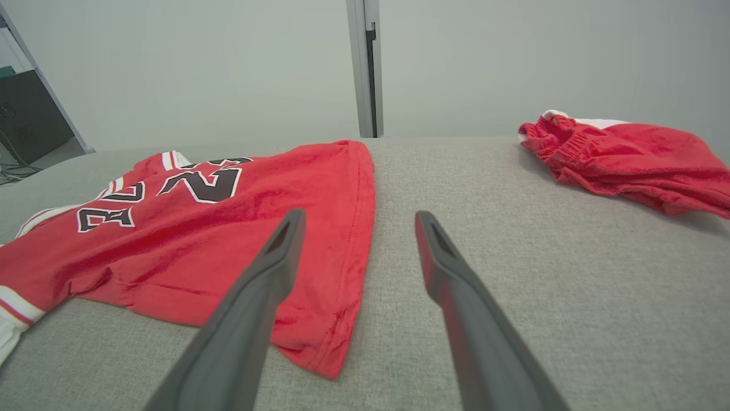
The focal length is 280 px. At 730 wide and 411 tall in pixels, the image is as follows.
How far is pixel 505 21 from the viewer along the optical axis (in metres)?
0.574

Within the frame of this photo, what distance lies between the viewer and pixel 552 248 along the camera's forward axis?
217mm

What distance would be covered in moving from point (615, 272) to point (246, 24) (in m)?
0.789

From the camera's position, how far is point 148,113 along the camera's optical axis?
0.824m

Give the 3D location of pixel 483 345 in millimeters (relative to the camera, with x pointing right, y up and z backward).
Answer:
(27, -32, -61)

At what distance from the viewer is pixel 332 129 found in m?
0.759

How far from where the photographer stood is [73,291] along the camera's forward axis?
0.691 feet

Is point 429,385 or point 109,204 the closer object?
point 429,385

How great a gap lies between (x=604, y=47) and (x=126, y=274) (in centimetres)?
86.8

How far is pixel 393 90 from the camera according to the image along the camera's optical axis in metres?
0.689

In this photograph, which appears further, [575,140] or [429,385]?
[575,140]

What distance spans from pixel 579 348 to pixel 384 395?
0.117m

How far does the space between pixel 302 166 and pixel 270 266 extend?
9.92 inches

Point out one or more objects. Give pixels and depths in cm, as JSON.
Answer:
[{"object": "jersey", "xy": [199, 228], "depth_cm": 24.8}]

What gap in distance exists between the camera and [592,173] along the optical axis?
264 mm

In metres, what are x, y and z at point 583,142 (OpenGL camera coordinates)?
(0.213, 0.056, -0.265)

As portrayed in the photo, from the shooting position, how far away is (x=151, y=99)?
0.793 metres

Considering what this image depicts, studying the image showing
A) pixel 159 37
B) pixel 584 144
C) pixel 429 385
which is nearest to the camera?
pixel 429 385
